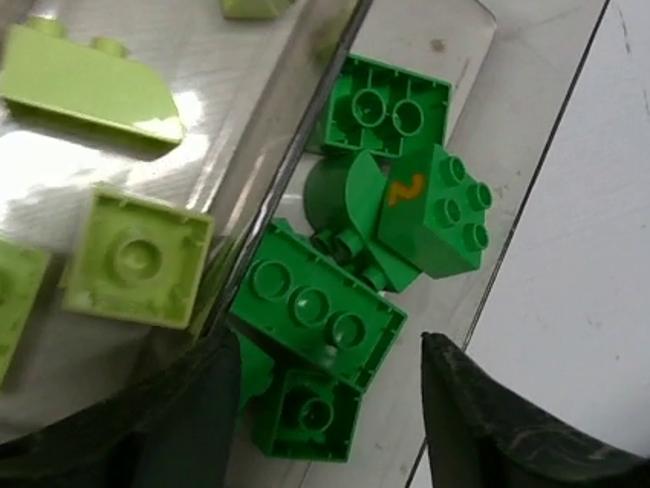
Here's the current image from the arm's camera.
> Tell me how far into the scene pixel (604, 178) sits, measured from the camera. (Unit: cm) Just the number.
28.9
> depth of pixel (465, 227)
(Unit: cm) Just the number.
19.1
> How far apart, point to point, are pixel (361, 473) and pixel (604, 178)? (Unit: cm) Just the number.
18.8
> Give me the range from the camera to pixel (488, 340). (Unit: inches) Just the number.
10.4
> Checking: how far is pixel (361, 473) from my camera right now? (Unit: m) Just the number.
0.202
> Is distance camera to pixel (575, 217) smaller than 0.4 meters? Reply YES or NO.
YES.
